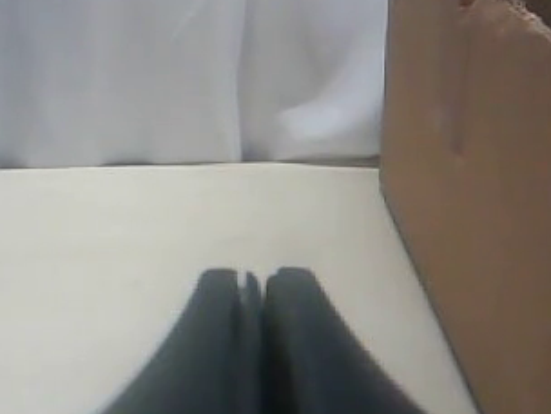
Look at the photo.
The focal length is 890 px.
How long would a straight line from the point at (x=156, y=84) to the point at (x=26, y=242) be in centimeters? A rough figure will do. Return JSON.
Answer: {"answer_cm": 16}
Find the real distance, not the image one, between the point at (x=390, y=77) and the point at (x=89, y=73). (in centimeters) A rough figure will do. Return JSON.
Answer: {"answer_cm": 24}
Which one is less deep in the scene, the point at (x=156, y=84) or the point at (x=390, y=77)? Return JSON.
Answer: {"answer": "point at (x=390, y=77)"}
How much distance separates the camera from the point at (x=542, y=222) in centimeters? A rough figure will do. Return JSON.
Answer: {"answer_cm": 33}
From this vantage point, how far off is the point at (x=89, y=73) in centimeters? A rough figure will do. Return JSON.
Answer: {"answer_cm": 68}
What's the straight distance from the point at (x=165, y=17) over to the point at (x=368, y=98) in centimeters? A rough figure will do. Return JSON.
Answer: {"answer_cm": 17}
How far does the camera sit from the point at (x=165, y=17) in centimeters? A rough figure will do. Return JSON.
Answer: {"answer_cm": 66}
